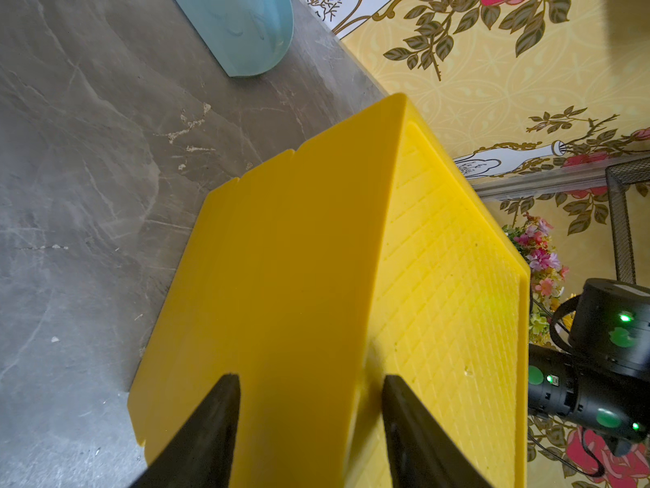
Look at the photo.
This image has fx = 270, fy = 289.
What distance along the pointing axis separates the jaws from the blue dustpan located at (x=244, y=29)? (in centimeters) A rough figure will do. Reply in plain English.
The forward distance from the fingertips along the approach axis to the blue dustpan located at (x=244, y=29) is 32 cm.

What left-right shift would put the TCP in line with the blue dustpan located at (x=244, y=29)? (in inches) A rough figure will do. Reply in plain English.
To line the gripper up with the blue dustpan located at (x=244, y=29), it needs to move 3 in left.

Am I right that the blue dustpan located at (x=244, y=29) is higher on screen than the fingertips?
Yes.

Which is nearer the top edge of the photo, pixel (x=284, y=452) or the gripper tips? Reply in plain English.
The gripper tips are closer to the top edge than pixel (x=284, y=452).

